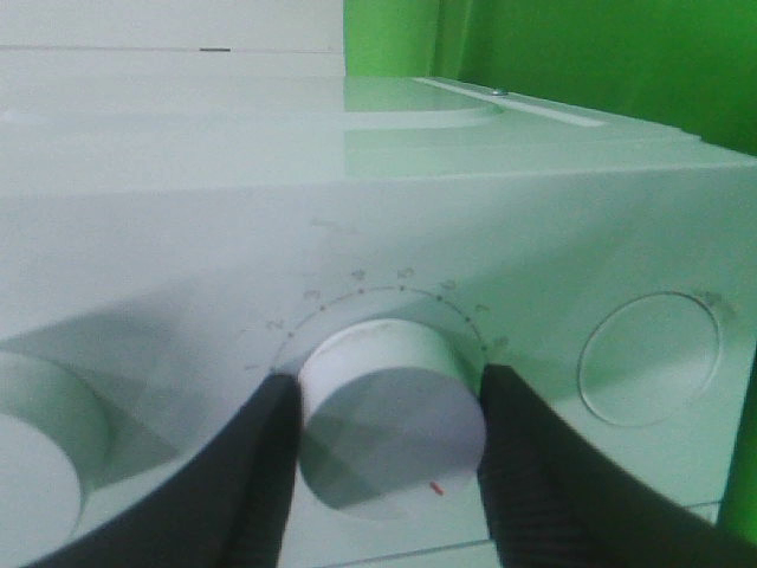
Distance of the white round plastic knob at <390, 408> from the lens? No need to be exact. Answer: About 11 centimetres from the camera.
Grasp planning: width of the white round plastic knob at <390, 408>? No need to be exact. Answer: It's about 3 centimetres across.
